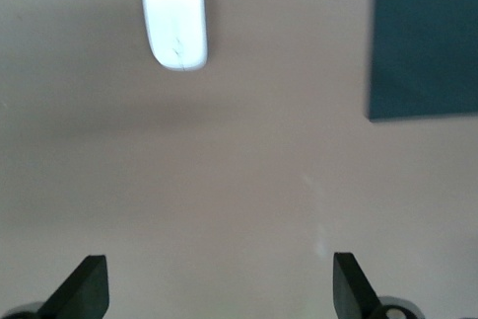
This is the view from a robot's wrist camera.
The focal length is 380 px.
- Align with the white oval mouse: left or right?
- left
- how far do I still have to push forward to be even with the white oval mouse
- 25.1 centimetres
